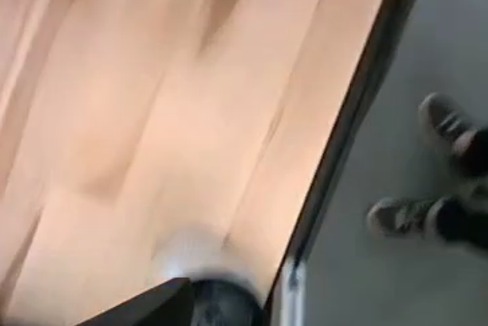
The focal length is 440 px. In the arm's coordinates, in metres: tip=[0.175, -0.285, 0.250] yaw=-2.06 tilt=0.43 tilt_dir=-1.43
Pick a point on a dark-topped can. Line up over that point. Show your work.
Dark-topped can: pixel (206, 322)
Spot straight below the gripper: (211, 215)
Error right in the image ≈ -0.022 m
Error up in the image ≈ -0.040 m
Image right, in the arm's axes = (cos(yaw), sin(yaw)) = (cos(-2.06), sin(-2.06)) = (-0.470, -0.883)
Image up, in the arm's axes = (-sin(yaw), cos(yaw)) = (0.883, -0.470)
Move = error right × image right + error up × image up = -0.022 × (-0.470, -0.883) + (-0.040) × (0.883, -0.470) = (-0.025, 0.038) m
Target = tip + move = (0.175, -0.285) + (-0.025, 0.038) = (0.150, -0.247) m
Length of the move = √((-0.025)² + 0.038²) = 0.045 m
Already lined up (within 0.02 m)? 0.045 ≥ 0.02, so no
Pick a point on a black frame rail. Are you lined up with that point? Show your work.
Black frame rail: pixel (339, 136)
Spot straight below the gripper: (211, 215)
Error right in the image ≈ 0.112 m
Error up in the image ≈ 0.065 m
Image right, in the arm's axes = (cos(yaw), sin(yaw)) = (cos(-2.06), sin(-2.06)) = (-0.470, -0.883)
Image up, in the arm's axes = (-sin(yaw), cos(yaw)) = (0.883, -0.470)
Move = error right × image right + error up × image up = 0.112 × (-0.470, -0.883) + 0.065 × (0.883, -0.470) = (0.005, -0.129) m
Target = tip + move = (0.175, -0.285) + (0.005, -0.129) = (0.180, -0.414) m
Length of the move = √(0.005² + (-0.129)²) = 0.129 m
Lined up (within 0.02 m)? 0.129 ≥ 0.02, so no
